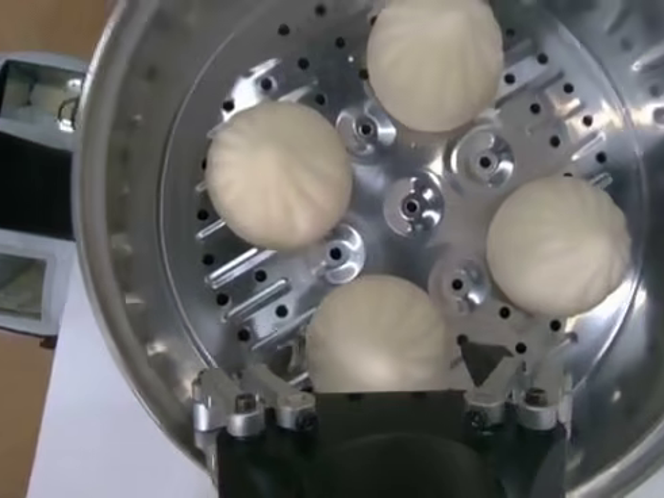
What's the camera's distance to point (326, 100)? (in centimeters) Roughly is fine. 26 centimeters
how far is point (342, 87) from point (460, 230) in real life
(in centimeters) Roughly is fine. 11 centimeters
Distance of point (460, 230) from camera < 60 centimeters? yes
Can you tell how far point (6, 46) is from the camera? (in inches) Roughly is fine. 46 inches
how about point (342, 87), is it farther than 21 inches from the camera no
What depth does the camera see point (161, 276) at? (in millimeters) 240 millimeters
